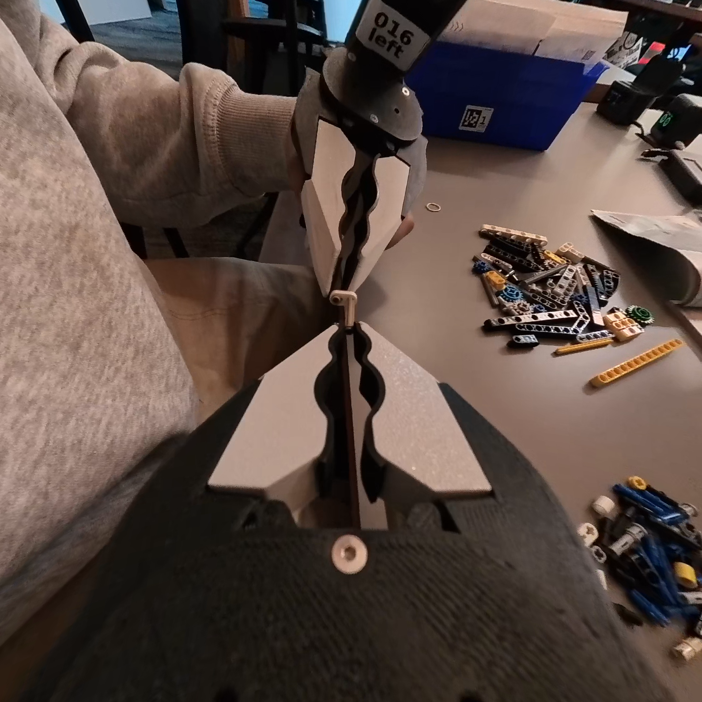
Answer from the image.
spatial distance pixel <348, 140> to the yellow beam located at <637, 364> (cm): 26.9
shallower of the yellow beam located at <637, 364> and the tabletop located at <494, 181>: yellow beam
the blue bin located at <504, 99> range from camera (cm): 40.9
